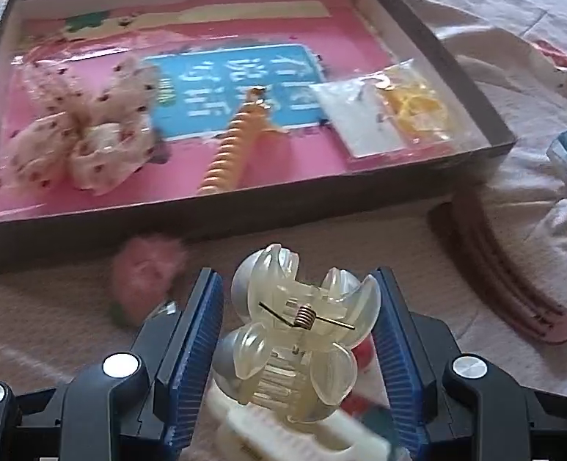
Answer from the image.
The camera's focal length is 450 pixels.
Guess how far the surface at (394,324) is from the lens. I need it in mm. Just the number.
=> 96
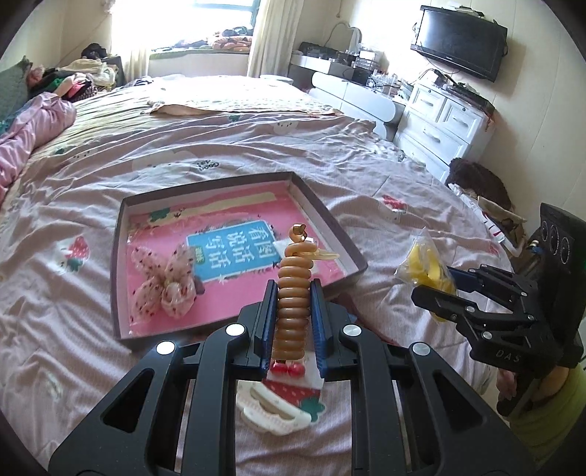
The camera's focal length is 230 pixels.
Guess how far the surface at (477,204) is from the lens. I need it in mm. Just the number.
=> 867
